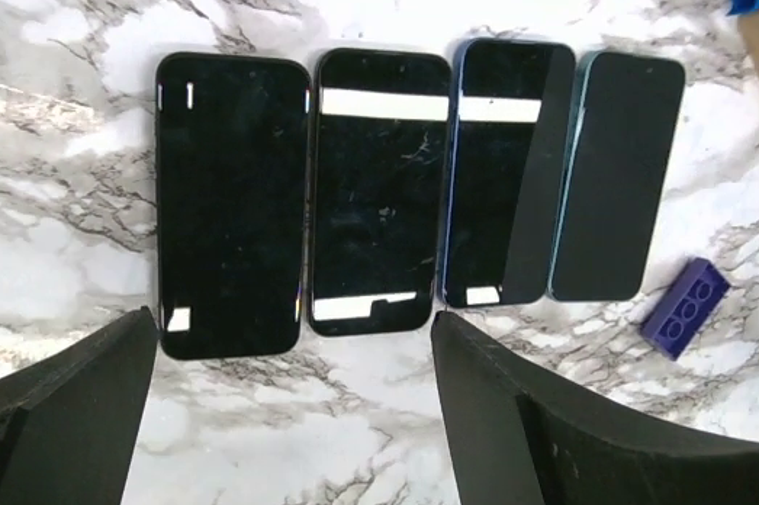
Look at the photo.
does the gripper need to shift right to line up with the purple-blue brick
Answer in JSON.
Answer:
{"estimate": true}
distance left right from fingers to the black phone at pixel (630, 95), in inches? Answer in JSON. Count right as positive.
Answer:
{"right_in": 7.3}
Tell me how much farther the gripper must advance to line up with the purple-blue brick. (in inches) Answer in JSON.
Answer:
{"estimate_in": 5.6}
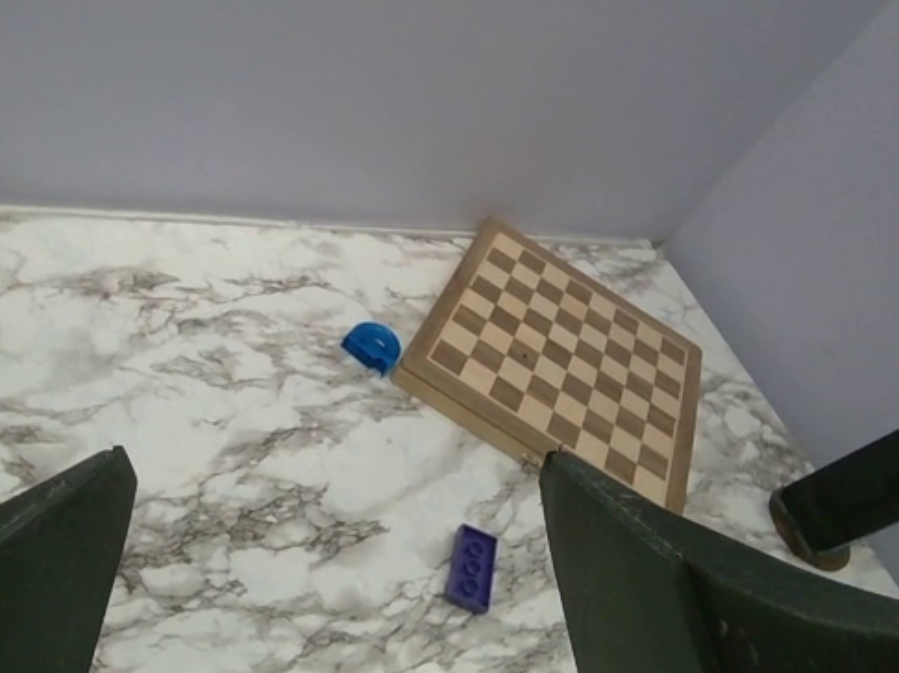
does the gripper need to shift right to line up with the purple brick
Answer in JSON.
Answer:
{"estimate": true}
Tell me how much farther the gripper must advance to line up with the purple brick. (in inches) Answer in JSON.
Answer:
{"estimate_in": 5.8}
